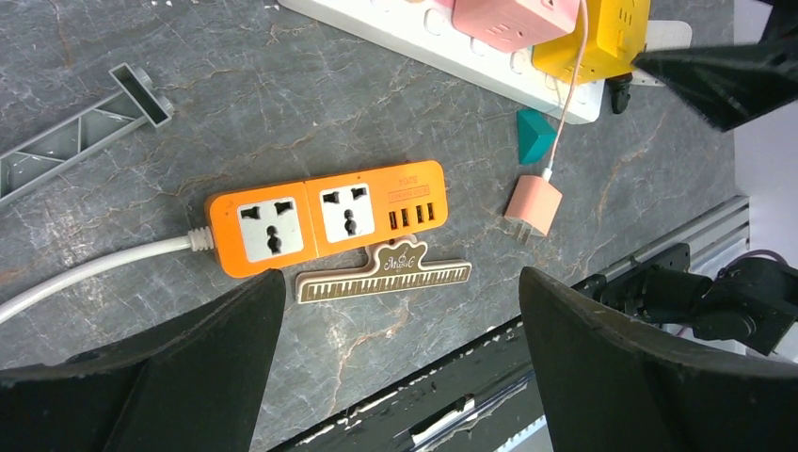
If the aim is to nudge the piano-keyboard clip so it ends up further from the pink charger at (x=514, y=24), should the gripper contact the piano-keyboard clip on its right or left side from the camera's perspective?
right
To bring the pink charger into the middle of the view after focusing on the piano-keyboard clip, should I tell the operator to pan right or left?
right
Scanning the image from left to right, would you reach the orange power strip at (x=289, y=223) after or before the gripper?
before
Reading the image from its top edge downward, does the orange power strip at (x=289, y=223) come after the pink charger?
yes
